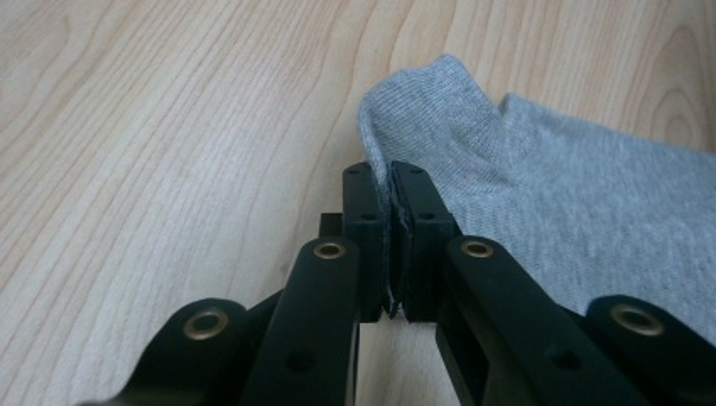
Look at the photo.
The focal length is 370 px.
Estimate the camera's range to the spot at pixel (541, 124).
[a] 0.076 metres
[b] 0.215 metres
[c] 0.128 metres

c

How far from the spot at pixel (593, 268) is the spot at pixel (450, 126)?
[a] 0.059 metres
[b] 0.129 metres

a

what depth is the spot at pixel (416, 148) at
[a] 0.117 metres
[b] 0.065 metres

a

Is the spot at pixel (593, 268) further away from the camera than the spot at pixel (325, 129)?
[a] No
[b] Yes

a

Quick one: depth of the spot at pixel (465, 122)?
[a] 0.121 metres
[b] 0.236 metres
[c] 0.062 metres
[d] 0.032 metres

a

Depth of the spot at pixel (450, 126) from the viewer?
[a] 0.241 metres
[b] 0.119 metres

b

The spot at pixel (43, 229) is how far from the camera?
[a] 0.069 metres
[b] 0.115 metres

b

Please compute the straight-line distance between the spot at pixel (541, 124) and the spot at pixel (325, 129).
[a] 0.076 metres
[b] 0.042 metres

a

